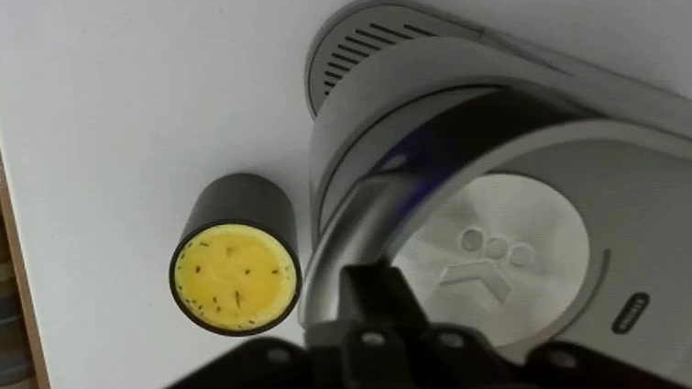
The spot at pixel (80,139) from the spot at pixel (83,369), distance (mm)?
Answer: 221
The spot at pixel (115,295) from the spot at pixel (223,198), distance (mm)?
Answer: 161
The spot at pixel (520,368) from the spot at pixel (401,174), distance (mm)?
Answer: 75
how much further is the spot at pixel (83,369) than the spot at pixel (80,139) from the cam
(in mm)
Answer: 78
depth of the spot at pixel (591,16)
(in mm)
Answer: 507
